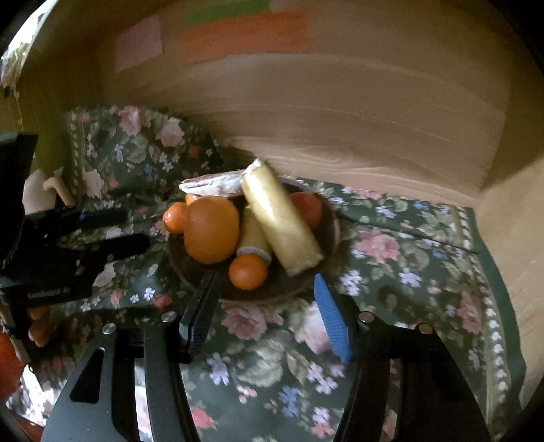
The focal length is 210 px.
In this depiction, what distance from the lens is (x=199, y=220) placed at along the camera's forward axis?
175 mm

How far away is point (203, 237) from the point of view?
17.5cm

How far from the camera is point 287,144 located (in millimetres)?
302

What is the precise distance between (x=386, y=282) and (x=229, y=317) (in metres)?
0.162

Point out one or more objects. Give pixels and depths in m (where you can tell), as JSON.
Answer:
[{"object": "flowered cloth", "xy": [390, 258], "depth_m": 0.209}, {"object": "large orange", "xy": [211, 229], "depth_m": 0.175}, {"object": "reddish fruit", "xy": [306, 209]}, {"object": "pale peeled citrus wedge", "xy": [213, 185], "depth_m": 0.208}, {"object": "wooden wall", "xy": [340, 112], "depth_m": 0.241}, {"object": "small mandarin", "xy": [248, 271], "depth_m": 0.177}]

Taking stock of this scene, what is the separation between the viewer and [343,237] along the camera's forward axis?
0.239 meters

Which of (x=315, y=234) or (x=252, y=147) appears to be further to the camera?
(x=252, y=147)

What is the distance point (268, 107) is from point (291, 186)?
0.121 m

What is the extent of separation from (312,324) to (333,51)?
0.305 meters

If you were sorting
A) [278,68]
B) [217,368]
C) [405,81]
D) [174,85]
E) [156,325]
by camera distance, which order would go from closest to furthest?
1. [156,325]
2. [217,368]
3. [405,81]
4. [278,68]
5. [174,85]

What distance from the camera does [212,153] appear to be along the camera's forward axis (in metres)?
0.314

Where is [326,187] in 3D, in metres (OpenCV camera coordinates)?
(0.091, -0.056, 0.305)

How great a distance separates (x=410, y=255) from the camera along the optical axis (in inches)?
8.24

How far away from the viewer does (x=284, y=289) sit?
177 mm

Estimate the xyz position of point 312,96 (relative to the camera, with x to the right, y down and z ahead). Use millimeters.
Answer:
(61, -172, 238)

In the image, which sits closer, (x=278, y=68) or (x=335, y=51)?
(x=335, y=51)

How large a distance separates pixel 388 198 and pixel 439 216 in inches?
3.49

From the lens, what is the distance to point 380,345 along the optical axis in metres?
0.057
